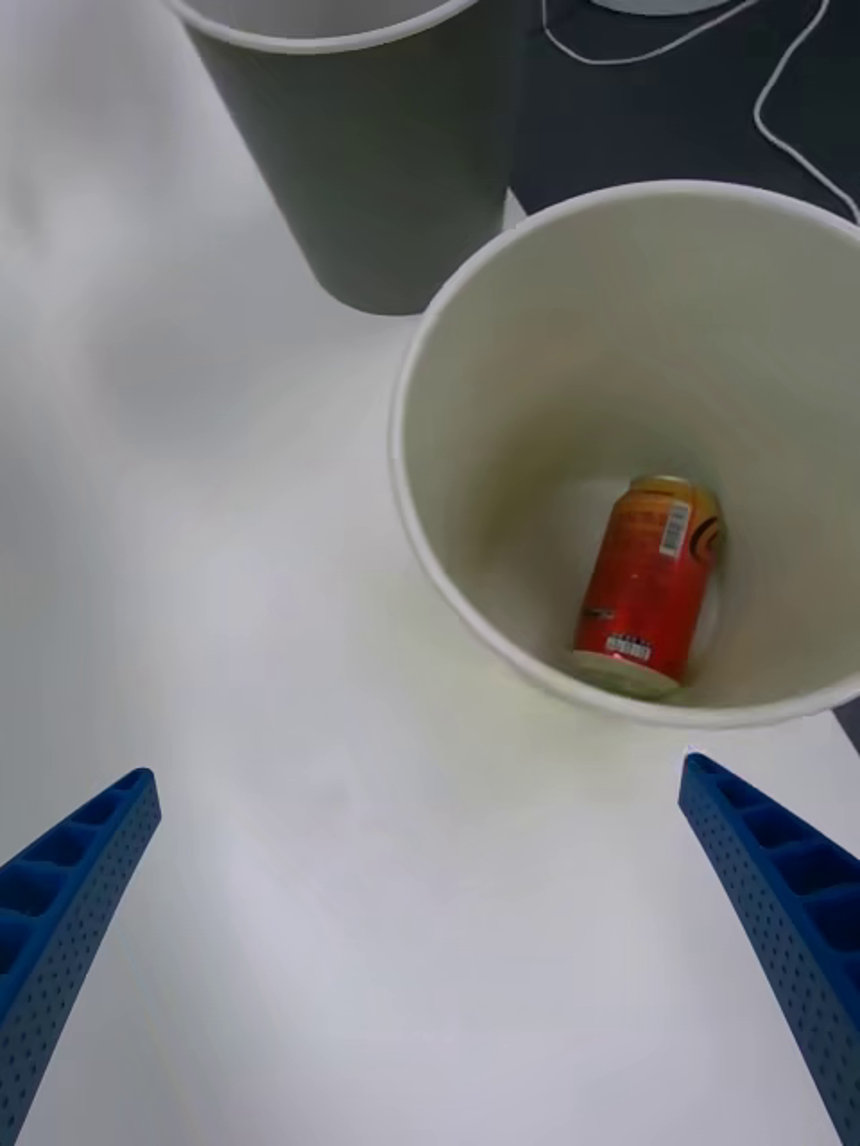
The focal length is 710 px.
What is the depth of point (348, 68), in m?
0.32
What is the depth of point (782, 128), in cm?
57.4
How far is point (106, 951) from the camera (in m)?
0.43
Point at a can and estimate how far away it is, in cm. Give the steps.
Pixel: (645, 591)
Endpoints: (595, 568), (701, 601)
Span in pixels = sqrt((701 - 595)**2 + (601 - 568)**2) = 111 px
Physical span ~ 6.1 cm
Distance = focal length * physical span / span in pixels = 710 * 6.1 / 111 = 39.0 cm
